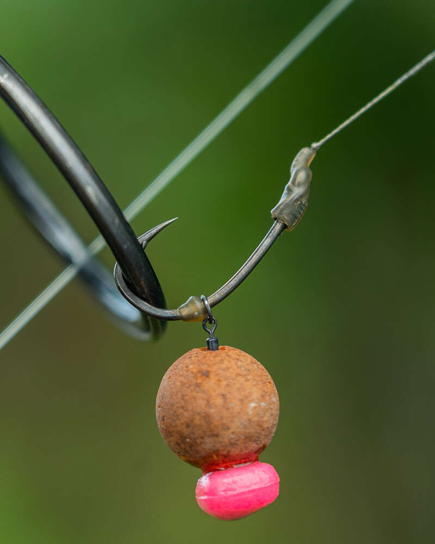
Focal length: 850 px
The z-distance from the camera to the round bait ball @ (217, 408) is 100 mm.
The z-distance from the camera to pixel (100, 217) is 98 mm.
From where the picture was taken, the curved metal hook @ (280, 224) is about 105 mm away.
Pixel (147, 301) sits 104 mm from the camera.
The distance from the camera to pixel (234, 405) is 101 mm.
